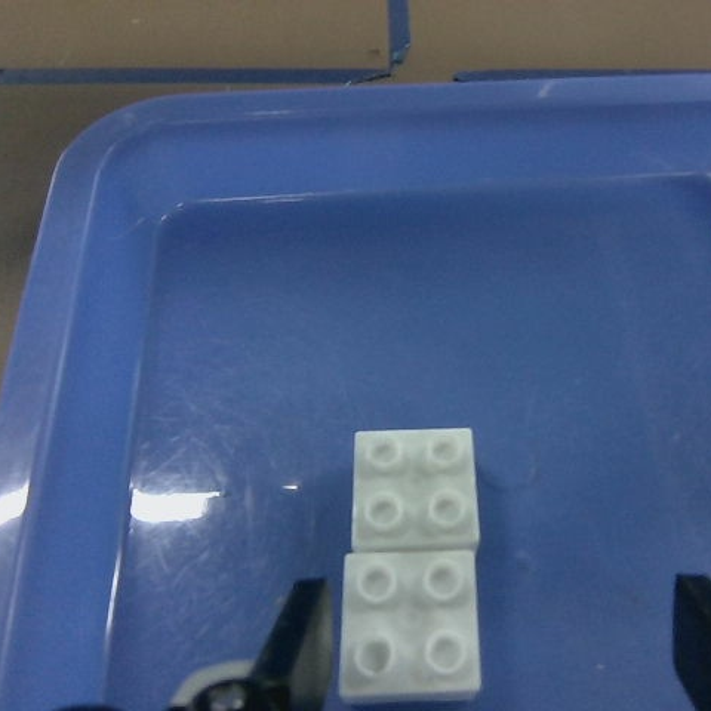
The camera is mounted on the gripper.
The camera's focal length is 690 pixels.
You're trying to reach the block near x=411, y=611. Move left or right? left
